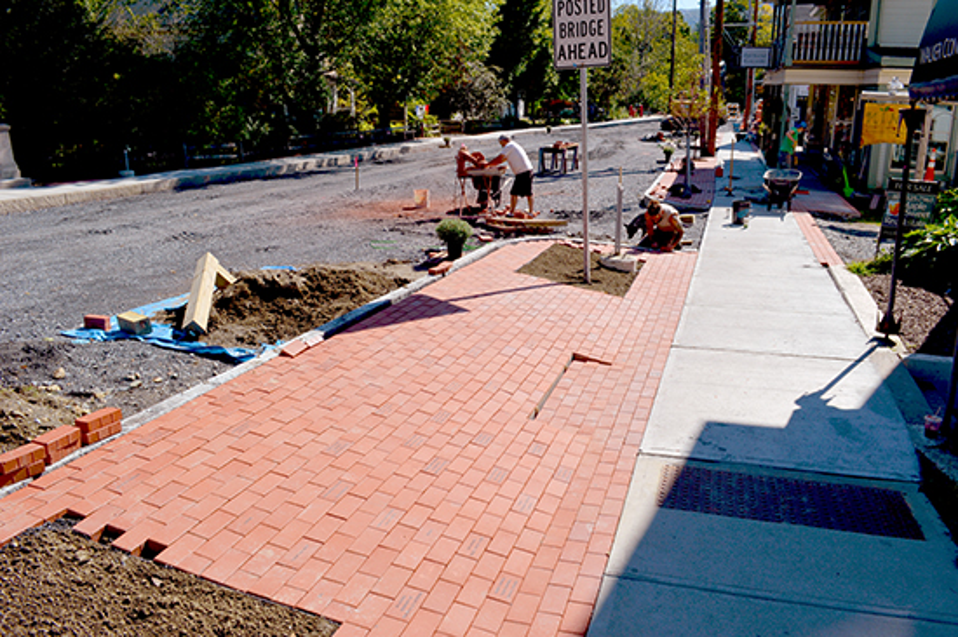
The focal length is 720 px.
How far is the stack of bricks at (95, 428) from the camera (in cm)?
524.2
